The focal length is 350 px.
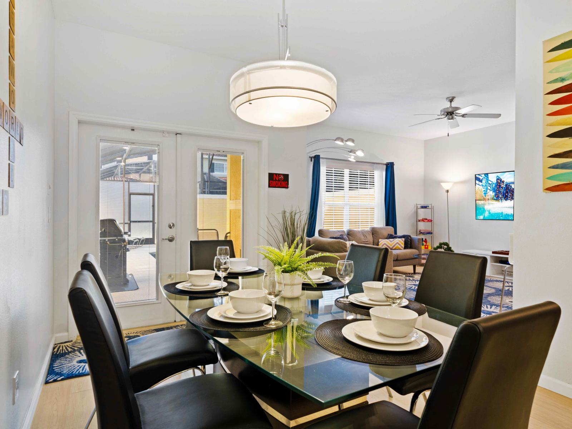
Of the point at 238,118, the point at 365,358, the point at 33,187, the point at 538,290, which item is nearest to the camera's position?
the point at 365,358

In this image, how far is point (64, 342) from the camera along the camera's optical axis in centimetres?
302

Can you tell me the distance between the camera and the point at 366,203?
7594 mm

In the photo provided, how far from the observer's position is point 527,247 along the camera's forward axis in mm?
2471

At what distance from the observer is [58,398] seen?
2172mm

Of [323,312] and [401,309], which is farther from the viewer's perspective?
[323,312]

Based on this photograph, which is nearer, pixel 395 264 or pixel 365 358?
pixel 365 358

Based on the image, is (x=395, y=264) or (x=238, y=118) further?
(x=395, y=264)

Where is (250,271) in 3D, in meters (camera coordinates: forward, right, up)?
(2.55, -0.25, -0.41)

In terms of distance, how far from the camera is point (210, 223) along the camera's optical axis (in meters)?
3.79

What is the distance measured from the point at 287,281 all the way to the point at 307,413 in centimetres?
58

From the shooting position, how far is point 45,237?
8.39 feet

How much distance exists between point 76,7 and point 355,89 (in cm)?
328

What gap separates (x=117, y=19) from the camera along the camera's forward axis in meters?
3.04

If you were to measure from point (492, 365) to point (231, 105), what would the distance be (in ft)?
5.62

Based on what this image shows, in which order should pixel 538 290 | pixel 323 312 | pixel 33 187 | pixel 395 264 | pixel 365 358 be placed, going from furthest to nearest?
pixel 395 264 > pixel 538 290 > pixel 33 187 > pixel 323 312 > pixel 365 358

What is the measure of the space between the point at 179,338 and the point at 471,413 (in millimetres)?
1534

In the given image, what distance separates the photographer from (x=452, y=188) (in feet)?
24.6

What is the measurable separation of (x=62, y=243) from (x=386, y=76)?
394 centimetres

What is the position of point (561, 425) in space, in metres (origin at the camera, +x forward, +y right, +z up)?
(1.92, 1.50, -1.15)

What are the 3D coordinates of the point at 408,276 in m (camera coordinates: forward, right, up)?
(6.38, 2.20, -1.12)

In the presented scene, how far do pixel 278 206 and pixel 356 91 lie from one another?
6.69ft

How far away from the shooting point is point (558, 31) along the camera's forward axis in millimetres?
2277
